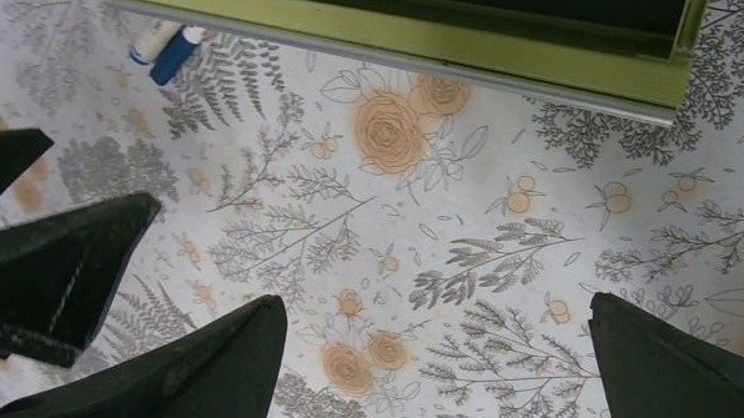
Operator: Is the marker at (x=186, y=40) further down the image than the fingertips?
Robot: No.
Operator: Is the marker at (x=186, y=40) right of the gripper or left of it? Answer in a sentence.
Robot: The side of the gripper that the marker at (x=186, y=40) is on is the left.
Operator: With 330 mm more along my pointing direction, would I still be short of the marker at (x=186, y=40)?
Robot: no
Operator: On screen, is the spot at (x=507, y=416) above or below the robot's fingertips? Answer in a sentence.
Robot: In the photo, the spot at (x=507, y=416) is below the robot's fingertips.
